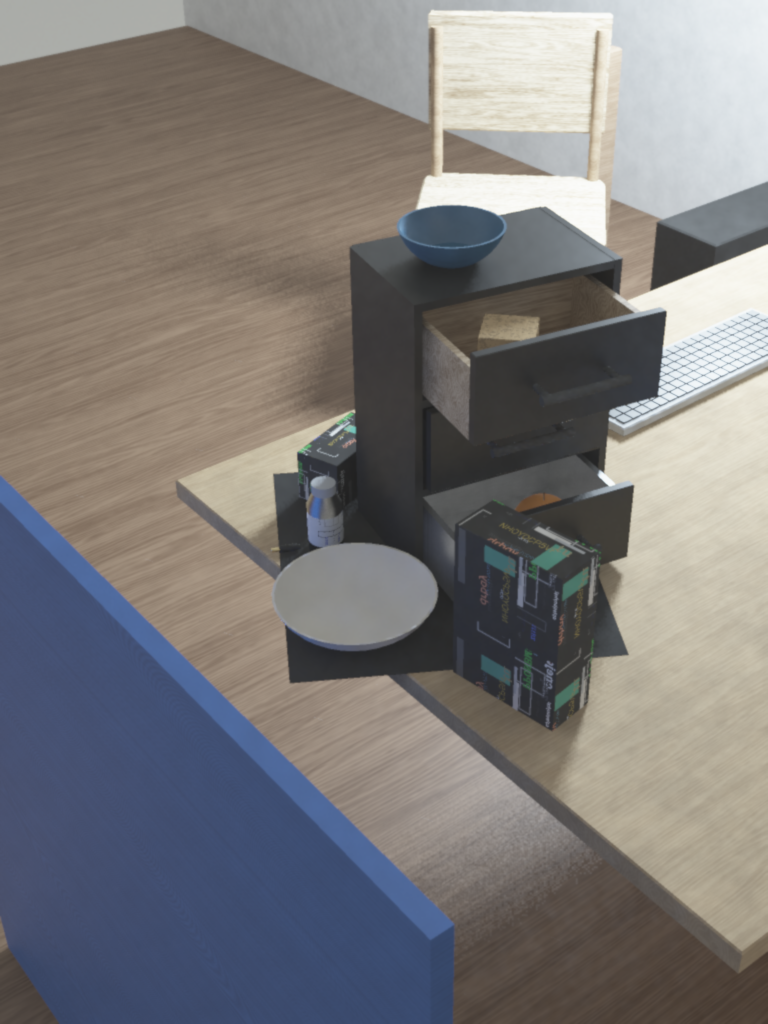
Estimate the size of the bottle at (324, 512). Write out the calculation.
True size: about 8.9 cm
Opposite edges: (323, 476), (326, 546)
Size in pixels = sqrt((326 - 323)^2 + (546 - 476)^2) = 70 px
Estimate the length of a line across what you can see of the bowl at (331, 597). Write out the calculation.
True size: about 19.1 cm
Opposite edges: (272, 597), (436, 597)
Size in pixels = 436 - 272 = 164 px
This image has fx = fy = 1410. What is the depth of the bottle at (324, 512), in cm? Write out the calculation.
Depth = focal length * true size / size in pixels = 1410 * 8.9 / 70 = 179.3 cm
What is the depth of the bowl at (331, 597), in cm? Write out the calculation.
Depth = focal length * true size / size in pixels = 1410 * 19.1 / 164 = 164.2 cm
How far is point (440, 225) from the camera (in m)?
1.64
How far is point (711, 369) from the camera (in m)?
2.12
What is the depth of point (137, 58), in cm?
583.7
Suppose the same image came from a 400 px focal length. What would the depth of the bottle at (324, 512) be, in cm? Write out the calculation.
Depth = focal length * true size / size in pixels = 400 * 8.9 / 70 = 50.9 cm
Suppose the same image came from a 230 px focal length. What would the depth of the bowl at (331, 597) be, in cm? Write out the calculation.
Depth = focal length * true size / size in pixels = 230 * 19.1 / 164 = 26.8 cm
